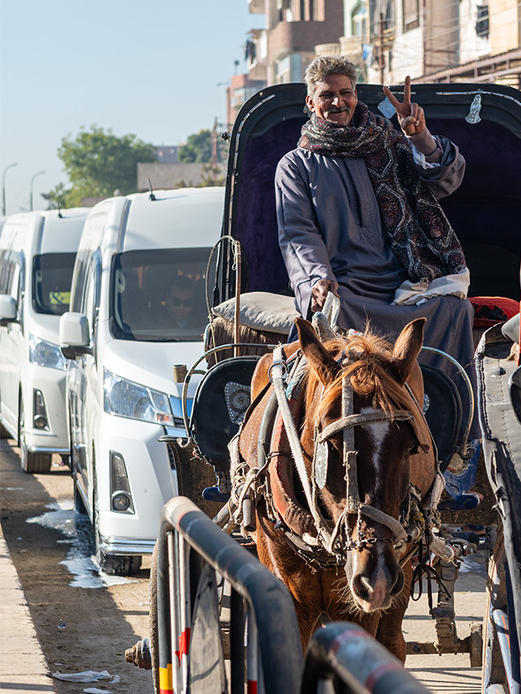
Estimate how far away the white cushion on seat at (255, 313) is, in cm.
559.4
